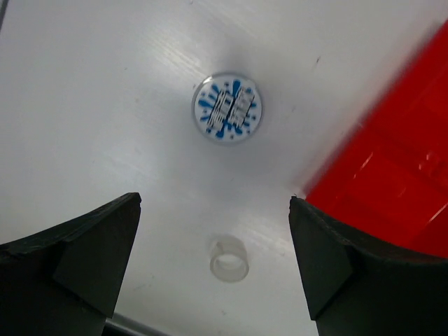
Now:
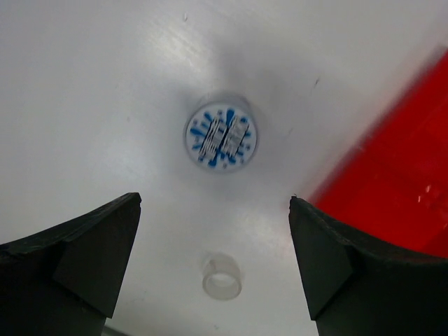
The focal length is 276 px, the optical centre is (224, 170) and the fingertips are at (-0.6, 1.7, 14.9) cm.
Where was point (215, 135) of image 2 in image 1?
[222, 106]
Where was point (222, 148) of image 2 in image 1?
[229, 119]
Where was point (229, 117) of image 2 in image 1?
[236, 88]
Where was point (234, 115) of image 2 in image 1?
[240, 86]
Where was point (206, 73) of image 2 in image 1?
[210, 56]
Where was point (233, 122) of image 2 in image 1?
[239, 93]
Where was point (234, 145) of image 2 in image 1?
[240, 115]
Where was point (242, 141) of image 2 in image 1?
[248, 111]
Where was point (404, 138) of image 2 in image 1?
[403, 111]
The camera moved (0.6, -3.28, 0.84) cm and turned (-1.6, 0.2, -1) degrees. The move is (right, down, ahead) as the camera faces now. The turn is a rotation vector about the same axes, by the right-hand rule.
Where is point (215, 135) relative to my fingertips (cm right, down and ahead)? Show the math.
Match in image 1: (222, 106)
Lens distortion: small
Corrected for the turn = (222, 106) rotated by (1.6, -0.2, 1) degrees = (222, 98)
Shift in y = 98 − 135 = -37 px
Pixels from centre = 98 − 170 = -72 px
Depth = (focal length × move down − pixels from centre × move ahead) / shift = (276 × (-3.28) − (-72) × 0.84) / (-37) = (-905.28 − (-60.48)) / (-37) = -844.8 / (-37) = 22.8 cm
Right of the camera = (x − centre x) × depth / focal length = (215 − 224) × 22.8 / 276 = -0.7 cm
Down from the camera = (y − centre y) × depth / focal length = (135 − 170) × 22.8 / 276 = -2.9 cm
From the fingertips = (right, down, depth) − fingertips = (-0.7, -2.9, 22.8) − (-0.6, 1.7, 14.9) = (-0.1, -4.6, 7.9) cm
Between the fingers? no
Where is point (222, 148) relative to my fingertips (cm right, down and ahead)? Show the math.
Match in image 1: (229, 119)
Lens distortion: small
Corrected for the turn = (229, 119) rotated by (1.6, -0.2, 1) degrees = (229, 111)
Shift in y = 111 − 148 = -37 px
Pixels from centre = 111 − 170 = -59 px
Depth = (focal length × move down − pixels from centre × move ahead) / shift = (276 × (-3.28) − (-59) × 0.84) / (-37) = (-905.28 − (-49.56)) / (-37) = -855.72 / (-37) = 23.1 cm
Right of the camera = (x − centre x) × depth / focal length = (222 − 224) × 23.1 / 276 = -0.2 cm
Down from the camera = (y − centre y) × depth / focal length = (148 − 170) × 23.1 / 276 = -1.8 cm
From the fingertips = (right, down, depth) − fingertips = (-0.2, -1.8, 23.1) − (-0.6, 1.7, 14.9) = (0.4, -3.5, 8.2) cm
Between the fingers? no
